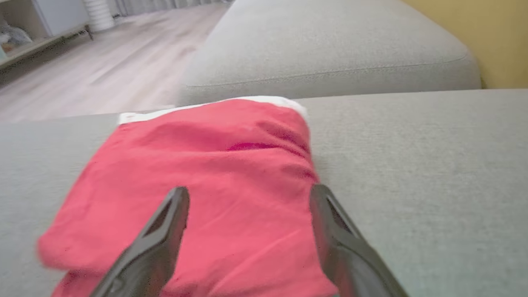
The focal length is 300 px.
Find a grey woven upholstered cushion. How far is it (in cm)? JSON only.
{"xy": [318, 36], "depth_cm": 58.0}
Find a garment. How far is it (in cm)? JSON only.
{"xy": [248, 293], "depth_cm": 13.1}
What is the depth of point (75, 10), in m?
2.57
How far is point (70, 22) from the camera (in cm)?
252.3
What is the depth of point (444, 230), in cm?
17.4
